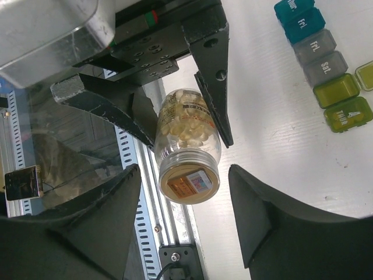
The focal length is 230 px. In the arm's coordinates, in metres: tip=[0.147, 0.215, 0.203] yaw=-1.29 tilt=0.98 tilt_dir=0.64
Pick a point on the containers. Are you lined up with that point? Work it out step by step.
Containers: at (318, 58)
Spot straight below the gripper: (249, 155)
Gap right in the image ≈ 0.083 m
Gap up in the image ≈ 0.114 m
Image right, in the arm's axes = (cos(yaw), sin(yaw)) = (cos(-1.29), sin(-1.29)) = (0.277, -0.961)
Image up, in the arm's axes = (-sin(yaw), cos(yaw)) = (0.961, 0.277)
Move = gap right · image right + gap up · image up = 0.083 · (0.277, -0.961) + 0.114 · (0.961, 0.277) = (0.133, -0.048) m
Target = tip + move = (0.147, 0.215) + (0.133, -0.048) = (0.280, 0.167) m
Length of the move = √(0.133² + (-0.048)²) = 0.141 m
Lined up (within 0.02 m)? 0.141 ≥ 0.02, so no
